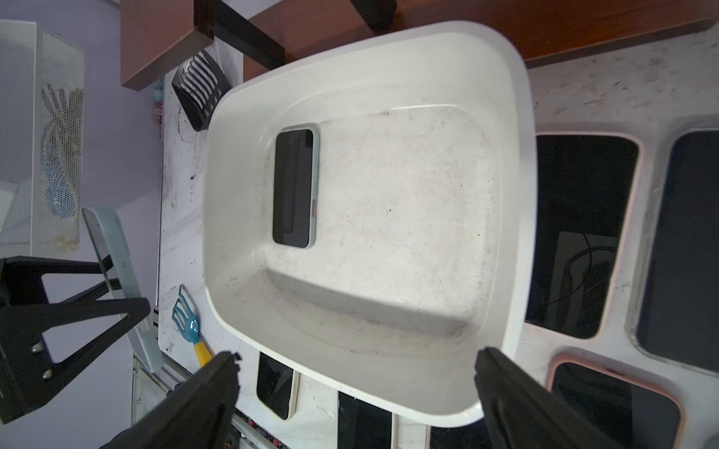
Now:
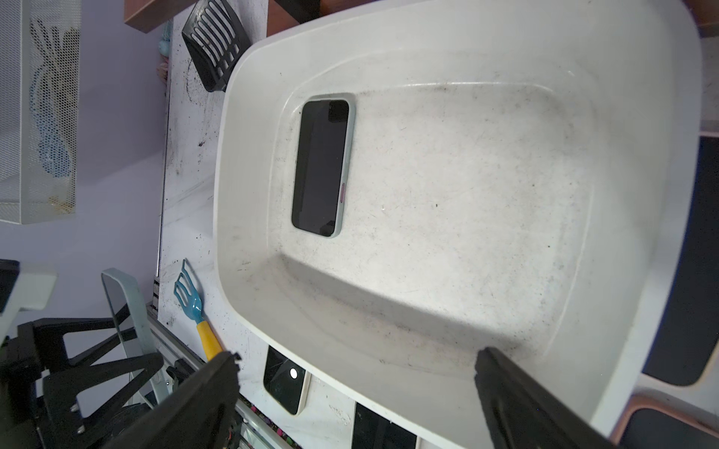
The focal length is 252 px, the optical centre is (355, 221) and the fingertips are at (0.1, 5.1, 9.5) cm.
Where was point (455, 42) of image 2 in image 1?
[385, 78]
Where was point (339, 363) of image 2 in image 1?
[318, 356]
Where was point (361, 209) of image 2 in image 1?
[330, 220]
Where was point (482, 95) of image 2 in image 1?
[415, 116]
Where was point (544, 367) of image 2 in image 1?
[482, 338]
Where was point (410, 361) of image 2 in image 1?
[377, 349]
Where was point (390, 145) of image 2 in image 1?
[349, 163]
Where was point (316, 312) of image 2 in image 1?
[297, 317]
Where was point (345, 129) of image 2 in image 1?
[311, 153]
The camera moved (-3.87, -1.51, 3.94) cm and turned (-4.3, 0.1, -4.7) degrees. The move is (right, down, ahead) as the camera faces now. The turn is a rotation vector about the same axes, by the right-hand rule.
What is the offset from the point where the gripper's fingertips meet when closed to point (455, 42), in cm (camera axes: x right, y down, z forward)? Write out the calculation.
Match in image 1: (385, 78)
Lens distortion: small
Corrected for the turn = (385, 78) rotated by (4.3, -0.1, 4.7) degrees = (399, 55)
Shift in x = 399 - 455 = -56 px
Pixels from centre = 399 - 355 = 44 px
Depth = (focal length * move right - pixels from centre * move ahead) / shift = (252 * (-3.87) - 44 * 3.94) / (-56) = (-975.24 - 173.36) / (-56) = -1148.6 / (-56) = 20.5 cm
Right of the camera ~ 8.1 cm
Down from the camera ~ -13.6 cm
Offset = (right, down, depth) - fingertips = (8.1, -13.6, 20.5) - (0.1, 5.1, 9.5) = (8.0, -18.7, 11.0) cm
Between the fingers? no
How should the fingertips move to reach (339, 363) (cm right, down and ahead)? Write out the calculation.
Match in image 1: (318, 356)
Lens distortion: small
Corrected for the turn = (318, 356) rotated by (4.3, -0.1, 4.7) degrees = (309, 329)
Shift in y = 329 - 363 = -34 px
Pixels from centre = 329 - 221 = 108 px
Depth = (focal length * move down - pixels from centre * move ahead) / shift = (252 * (-1.51) - 108 * 3.94) / (-34) = (-380.52 - 425.52) / (-34) = -806.04 / (-34) = 23.7 cm
Right of the camera ~ -1.5 cm
Down from the camera ~ 12.5 cm
Offset = (right, down, depth) - fingertips = (-1.5, 12.5, 23.7) - (0.1, 5.1, 9.5) = (-1.6, 7.4, 14.2) cm
Between the fingers? no
